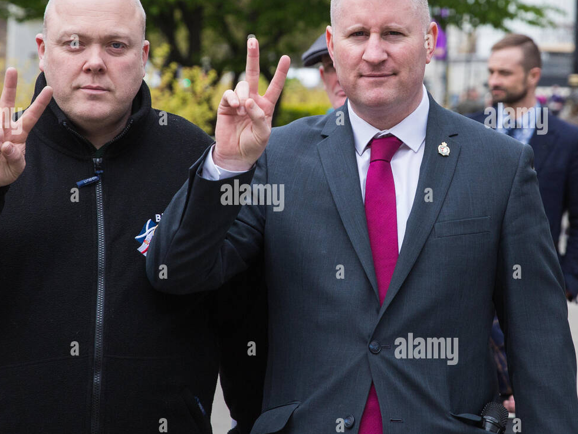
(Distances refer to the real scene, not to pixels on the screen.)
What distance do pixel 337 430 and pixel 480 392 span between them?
1.40 ft

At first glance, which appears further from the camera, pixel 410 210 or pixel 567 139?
pixel 567 139

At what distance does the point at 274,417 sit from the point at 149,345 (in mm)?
417

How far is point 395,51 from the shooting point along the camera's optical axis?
249cm

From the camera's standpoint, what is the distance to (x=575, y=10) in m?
16.9

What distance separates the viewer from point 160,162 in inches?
109

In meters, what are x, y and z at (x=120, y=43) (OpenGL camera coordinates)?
(-0.50, 0.51, -2.66)

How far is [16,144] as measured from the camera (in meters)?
2.33

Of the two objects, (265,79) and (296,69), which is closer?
(265,79)

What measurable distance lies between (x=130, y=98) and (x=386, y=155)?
0.77m

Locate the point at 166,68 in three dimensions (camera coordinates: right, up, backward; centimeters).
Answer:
(-218, 263, -1602)

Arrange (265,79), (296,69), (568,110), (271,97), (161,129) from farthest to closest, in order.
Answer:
(296,69) → (265,79) → (568,110) → (161,129) → (271,97)

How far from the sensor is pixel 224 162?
7.86ft

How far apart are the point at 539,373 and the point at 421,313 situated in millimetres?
378

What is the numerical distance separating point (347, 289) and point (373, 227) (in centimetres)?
20

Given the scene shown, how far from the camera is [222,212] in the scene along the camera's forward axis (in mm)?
2358

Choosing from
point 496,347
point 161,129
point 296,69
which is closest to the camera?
point 161,129

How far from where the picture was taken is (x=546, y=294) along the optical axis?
255 cm

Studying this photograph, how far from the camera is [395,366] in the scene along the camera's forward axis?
2.45 metres

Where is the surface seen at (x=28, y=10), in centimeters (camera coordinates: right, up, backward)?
(-531, 420, -1831)

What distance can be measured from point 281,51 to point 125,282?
1652cm

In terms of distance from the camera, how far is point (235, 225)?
102 inches

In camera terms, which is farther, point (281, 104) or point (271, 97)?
point (281, 104)
